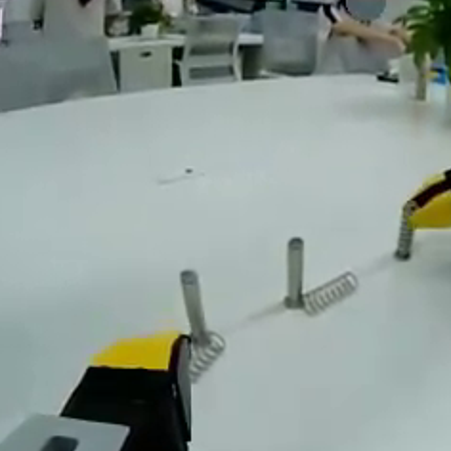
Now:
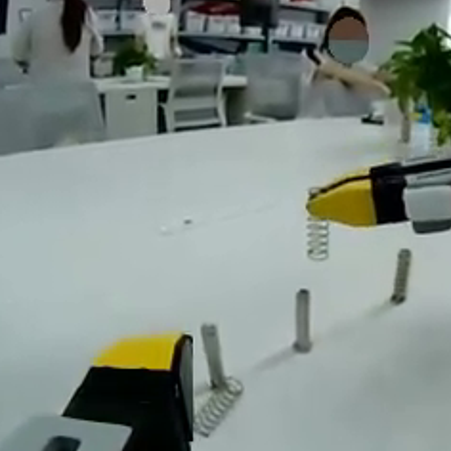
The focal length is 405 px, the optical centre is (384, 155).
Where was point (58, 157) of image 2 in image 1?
[64, 111]
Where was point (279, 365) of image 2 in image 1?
[269, 321]
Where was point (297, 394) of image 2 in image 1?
[283, 353]
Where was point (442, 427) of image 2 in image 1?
[438, 398]
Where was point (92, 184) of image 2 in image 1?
[96, 135]
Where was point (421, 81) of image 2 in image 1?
[438, 36]
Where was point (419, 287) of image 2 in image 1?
[425, 242]
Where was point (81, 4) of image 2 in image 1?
out of view
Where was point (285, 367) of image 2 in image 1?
[276, 323]
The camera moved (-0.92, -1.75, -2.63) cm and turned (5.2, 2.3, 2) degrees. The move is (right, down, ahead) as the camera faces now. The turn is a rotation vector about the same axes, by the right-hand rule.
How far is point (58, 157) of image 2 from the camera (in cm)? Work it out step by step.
In image 1: (64, 111)
Lens distortion: too large to triangulate
Depth by eye ≈ 72.7 cm
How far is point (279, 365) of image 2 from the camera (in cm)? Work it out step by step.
In image 1: (269, 321)
Lens distortion: too large to triangulate
Depth by eye ≈ 28.3 cm
